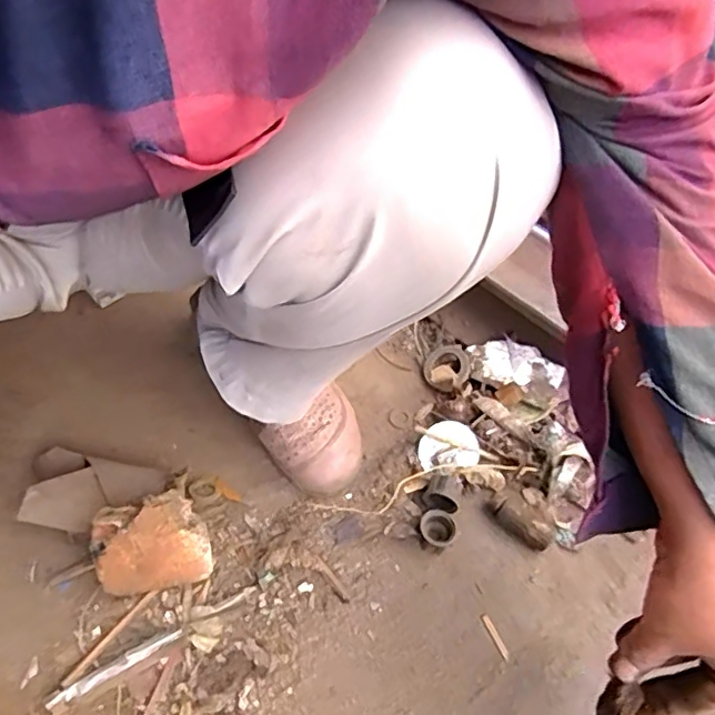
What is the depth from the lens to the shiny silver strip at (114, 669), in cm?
45.2
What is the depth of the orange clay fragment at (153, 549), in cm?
47.9
